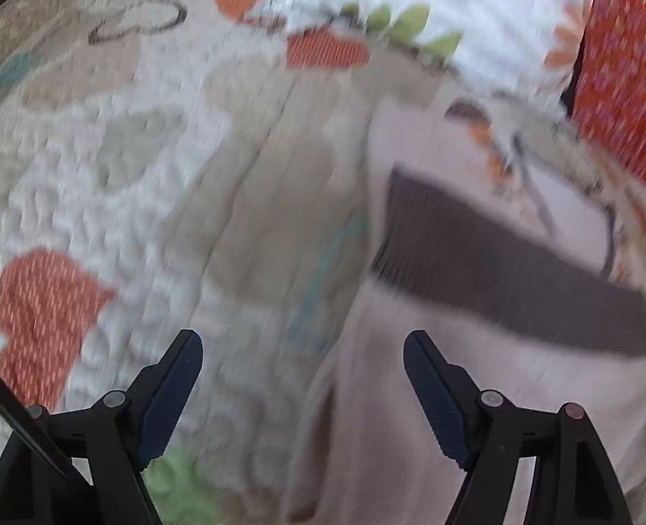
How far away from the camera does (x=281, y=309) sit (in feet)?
0.467

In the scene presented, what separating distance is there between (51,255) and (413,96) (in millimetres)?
293

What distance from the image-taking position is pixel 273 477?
0.348ft

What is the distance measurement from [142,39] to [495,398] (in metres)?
0.340

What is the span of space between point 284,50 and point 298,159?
0.129 meters

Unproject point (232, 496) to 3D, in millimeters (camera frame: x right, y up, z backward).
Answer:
(-34, -96, -97)

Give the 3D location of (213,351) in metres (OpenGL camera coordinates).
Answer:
(-0.047, -0.038, -0.124)

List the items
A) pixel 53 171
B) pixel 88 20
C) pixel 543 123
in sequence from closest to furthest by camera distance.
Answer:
pixel 53 171 < pixel 88 20 < pixel 543 123

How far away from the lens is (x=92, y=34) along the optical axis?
183 millimetres

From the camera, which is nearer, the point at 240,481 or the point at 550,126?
the point at 240,481

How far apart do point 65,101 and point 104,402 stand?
0.729ft

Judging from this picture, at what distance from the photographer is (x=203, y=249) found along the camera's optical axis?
0.466 feet

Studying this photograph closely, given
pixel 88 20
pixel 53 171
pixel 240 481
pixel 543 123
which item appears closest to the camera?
pixel 240 481

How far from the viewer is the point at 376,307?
14.1cm

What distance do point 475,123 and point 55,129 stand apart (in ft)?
1.145

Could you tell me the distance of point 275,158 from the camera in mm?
179

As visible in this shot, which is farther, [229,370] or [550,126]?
[550,126]

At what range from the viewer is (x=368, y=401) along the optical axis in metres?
0.131

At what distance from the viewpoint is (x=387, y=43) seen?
26.8 centimetres

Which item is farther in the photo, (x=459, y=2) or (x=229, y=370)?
(x=459, y=2)

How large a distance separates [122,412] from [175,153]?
14.4 cm

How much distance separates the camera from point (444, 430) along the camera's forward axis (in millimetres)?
76

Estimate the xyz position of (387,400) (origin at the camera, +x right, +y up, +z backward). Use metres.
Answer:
(0.030, -0.063, -0.132)
